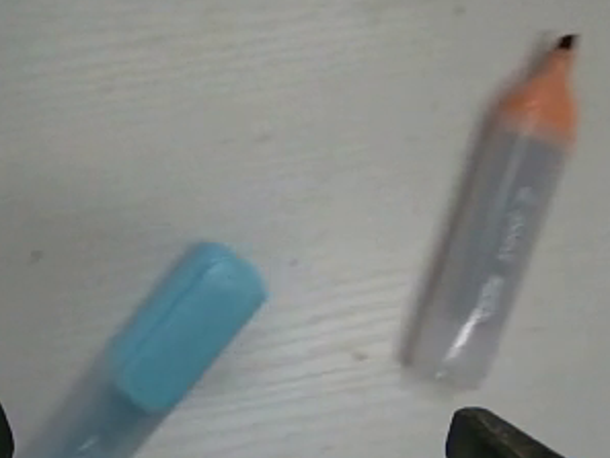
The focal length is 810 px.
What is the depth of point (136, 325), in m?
0.210
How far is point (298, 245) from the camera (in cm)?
22.3
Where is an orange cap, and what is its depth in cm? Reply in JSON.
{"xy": [537, 107], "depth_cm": 22.3}
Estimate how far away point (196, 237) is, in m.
0.216
